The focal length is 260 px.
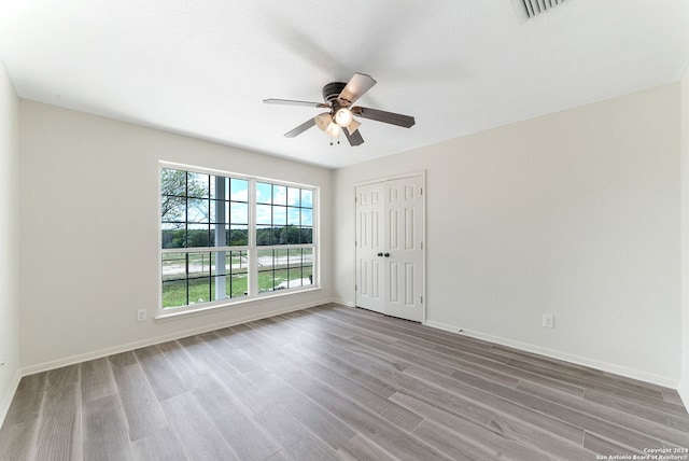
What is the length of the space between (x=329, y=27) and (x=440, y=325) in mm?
3437

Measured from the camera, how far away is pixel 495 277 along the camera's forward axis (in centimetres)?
308

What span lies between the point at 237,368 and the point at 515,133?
3776mm

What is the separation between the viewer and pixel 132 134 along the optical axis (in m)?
2.95

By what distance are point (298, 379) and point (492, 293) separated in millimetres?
2341

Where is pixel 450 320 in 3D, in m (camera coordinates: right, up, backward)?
(1.38, -1.17, -3.44)

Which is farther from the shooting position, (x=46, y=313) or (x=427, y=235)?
(x=427, y=235)

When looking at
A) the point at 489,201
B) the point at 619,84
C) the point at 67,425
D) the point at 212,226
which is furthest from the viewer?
the point at 212,226

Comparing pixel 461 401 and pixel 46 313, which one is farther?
pixel 46 313

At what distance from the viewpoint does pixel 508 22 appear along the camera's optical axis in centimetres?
156

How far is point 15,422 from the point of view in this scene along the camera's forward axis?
1754 mm

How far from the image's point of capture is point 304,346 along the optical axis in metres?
2.96

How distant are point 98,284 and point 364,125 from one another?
3.30 meters

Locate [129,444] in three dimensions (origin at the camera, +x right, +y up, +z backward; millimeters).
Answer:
(-1288, -1281, -1586)

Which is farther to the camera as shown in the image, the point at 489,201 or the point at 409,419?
the point at 489,201

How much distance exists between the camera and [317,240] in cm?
491

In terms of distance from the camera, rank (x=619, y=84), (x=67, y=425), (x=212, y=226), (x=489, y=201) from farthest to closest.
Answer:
(x=212, y=226) > (x=489, y=201) > (x=619, y=84) > (x=67, y=425)

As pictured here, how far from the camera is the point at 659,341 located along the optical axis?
2215 mm

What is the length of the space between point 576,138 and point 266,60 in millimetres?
2925

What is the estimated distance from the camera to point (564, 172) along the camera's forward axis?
8.69 ft

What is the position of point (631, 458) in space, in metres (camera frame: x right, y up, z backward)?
(1.61, -1.28, -1.48)

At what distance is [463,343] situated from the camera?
306cm

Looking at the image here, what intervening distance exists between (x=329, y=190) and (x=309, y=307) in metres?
2.18
